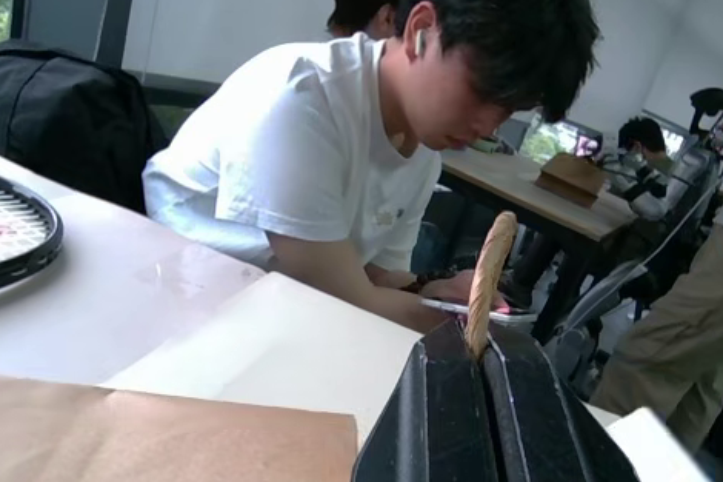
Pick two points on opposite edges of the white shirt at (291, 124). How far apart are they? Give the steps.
Actual size ≈ 23.7 cm
Endpoints: (289, 237), (294, 46)
Size in pixels = sqrt((294 - 289)^2 + (237 - 46)^2) = 191 px
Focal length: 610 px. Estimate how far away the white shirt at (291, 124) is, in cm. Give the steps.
Distance from the camera = focal length * actual size / size in pixels = 610 * 23.7 / 191 = 75.7 cm
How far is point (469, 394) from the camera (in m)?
0.071
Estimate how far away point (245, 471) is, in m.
0.333
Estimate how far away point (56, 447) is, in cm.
31.4
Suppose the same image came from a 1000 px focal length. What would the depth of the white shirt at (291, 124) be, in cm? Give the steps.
Distance from the camera = focal length * actual size / size in pixels = 1000 * 23.7 / 191 = 124.1 cm
